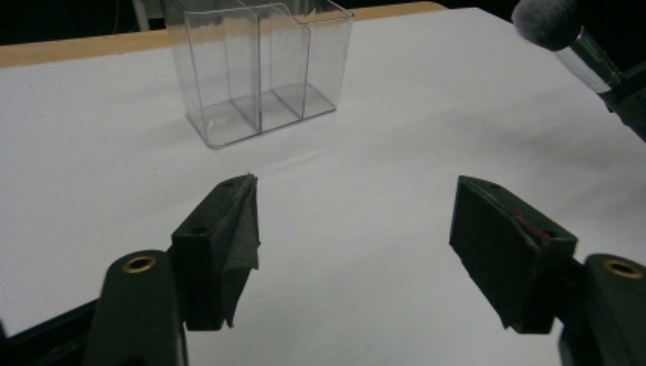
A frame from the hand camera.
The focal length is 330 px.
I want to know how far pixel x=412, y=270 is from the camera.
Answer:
It's about 203 mm away.
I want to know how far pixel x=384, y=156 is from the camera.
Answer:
It's about 278 mm away.
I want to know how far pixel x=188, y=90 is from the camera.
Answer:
It's about 243 mm away.
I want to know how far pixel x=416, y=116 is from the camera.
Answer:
It's about 326 mm away.
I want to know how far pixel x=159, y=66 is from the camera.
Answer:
It's about 334 mm away.
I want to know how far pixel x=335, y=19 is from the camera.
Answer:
It's about 244 mm away.
